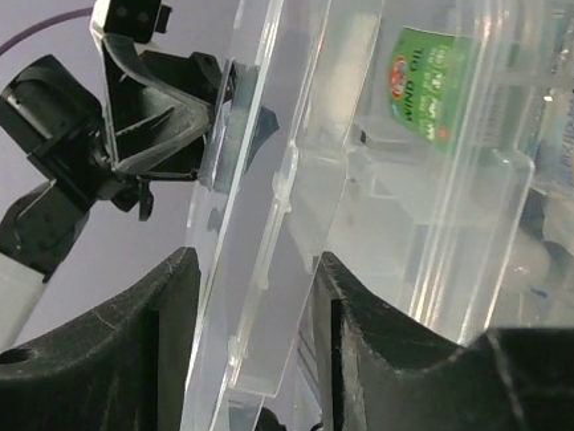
Question: Point (44, 246) is how far from the camera?
Answer: 428 millimetres.

Question: depth of point (397, 329)
Answer: 87 millimetres.

Question: Can you tell how far point (529, 105) is from the camera?
Answer: 135 millimetres.

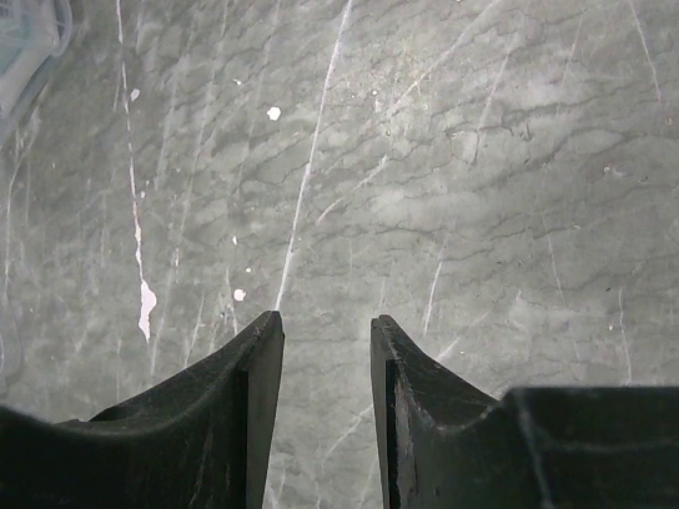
Question: Point (613, 172) is how far from the camera?
Answer: 162 millimetres.

Question: depth of point (201, 454)
Answer: 74 millimetres.

Question: Can you tell how far point (579, 122) is from the camera?
Answer: 167 millimetres.

